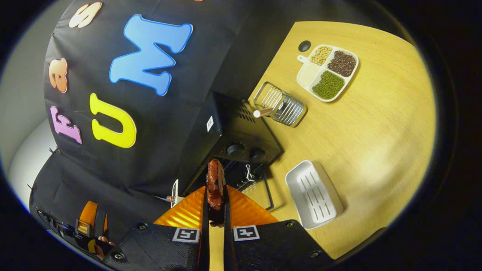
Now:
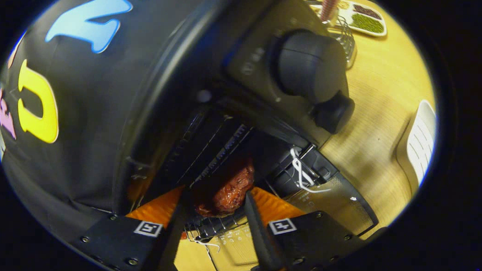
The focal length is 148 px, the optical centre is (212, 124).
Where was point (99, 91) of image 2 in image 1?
[165, 119]
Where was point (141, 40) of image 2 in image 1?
[189, 90]
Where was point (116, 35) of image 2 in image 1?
[170, 84]
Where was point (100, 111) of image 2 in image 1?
[166, 130]
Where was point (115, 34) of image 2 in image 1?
[170, 83]
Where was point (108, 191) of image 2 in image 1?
[165, 179]
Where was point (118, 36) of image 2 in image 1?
[172, 85]
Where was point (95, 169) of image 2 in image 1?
[158, 164]
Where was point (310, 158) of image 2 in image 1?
[258, 167]
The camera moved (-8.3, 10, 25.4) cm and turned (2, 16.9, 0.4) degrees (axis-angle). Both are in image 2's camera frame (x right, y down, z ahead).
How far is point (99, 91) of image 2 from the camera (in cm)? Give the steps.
In image 1: (165, 119)
Lens distortion: too large to triangulate
Depth by eye ≈ 30.9 cm
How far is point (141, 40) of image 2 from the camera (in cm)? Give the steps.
In image 1: (189, 90)
Lens distortion: too large to triangulate
Depth by eye ≈ 28.2 cm
